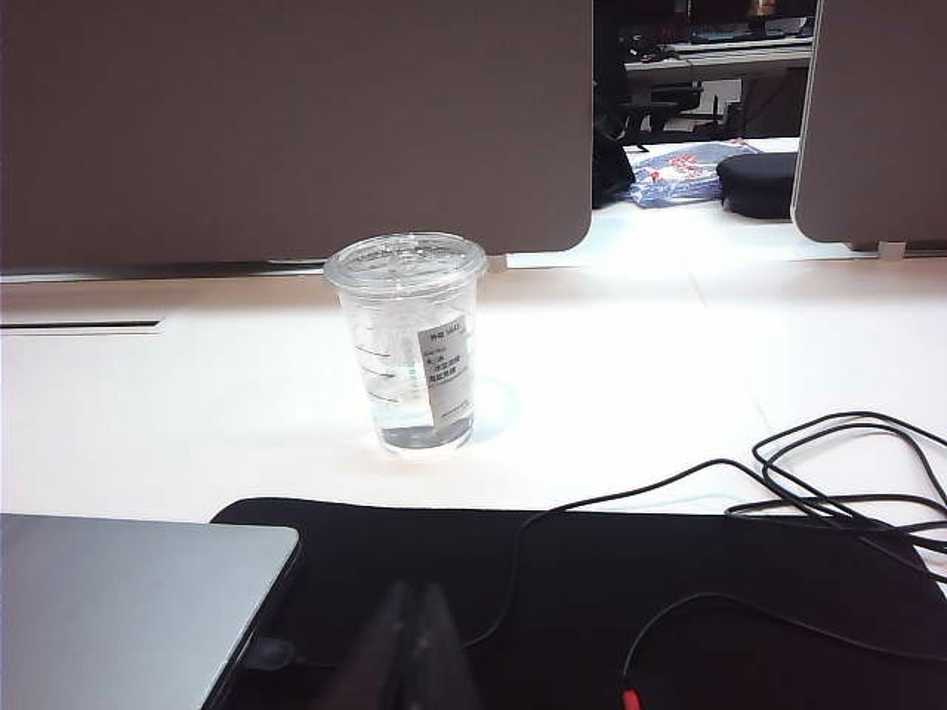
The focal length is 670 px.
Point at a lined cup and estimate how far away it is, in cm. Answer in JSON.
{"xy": [410, 345], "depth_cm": 38.4}
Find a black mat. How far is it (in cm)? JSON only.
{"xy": [622, 607], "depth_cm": 30.0}
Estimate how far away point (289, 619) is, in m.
0.303
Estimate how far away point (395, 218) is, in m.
0.718
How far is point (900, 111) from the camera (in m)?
0.626
